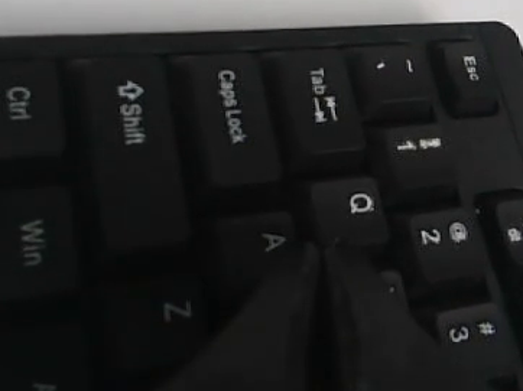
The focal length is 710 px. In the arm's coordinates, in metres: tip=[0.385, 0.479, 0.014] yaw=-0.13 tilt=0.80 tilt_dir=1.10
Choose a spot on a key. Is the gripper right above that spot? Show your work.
Key: at (270, 243)
Where the gripper would land: (272, 345)
Gap right in the image ≈ -0.007 m
Gap up in the image ≈ 0.015 m
Image right, in the arm's axes = (cos(yaw), sin(yaw)) = (cos(-0.13), sin(-0.13)) = (0.992, -0.130)
Image up, in the arm's axes = (-sin(yaw), cos(yaw)) = (0.130, 0.992)
Move = gap right × image right + gap up × image up = -0.007 × (0.992, -0.130) + 0.015 × (0.130, 0.992) = (-0.005, 0.016) m
New position = tip + move = (0.385, 0.479) + (-0.005, 0.016) = (0.380, 0.495) m
Length of the move = √((-0.005)² + 0.016²) = 0.017 m
Lined up (within 0.02 m)? 0.017 < 0.02, so yes
